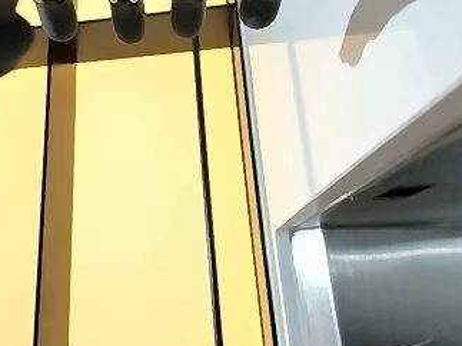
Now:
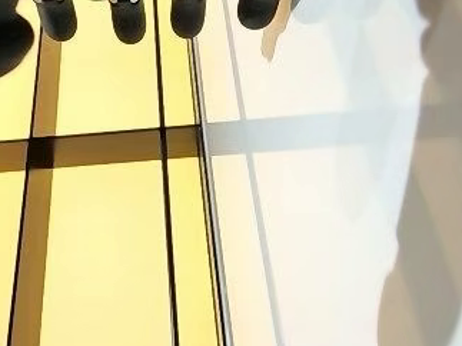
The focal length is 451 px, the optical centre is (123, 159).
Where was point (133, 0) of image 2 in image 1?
on the gripper
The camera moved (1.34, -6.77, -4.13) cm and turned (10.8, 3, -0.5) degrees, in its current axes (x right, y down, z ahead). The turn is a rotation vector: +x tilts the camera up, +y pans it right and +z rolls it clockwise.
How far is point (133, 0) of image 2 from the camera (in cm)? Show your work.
Same point in image 1: it moves with the camera, so can't triangulate
Depth ~ 16.2 cm
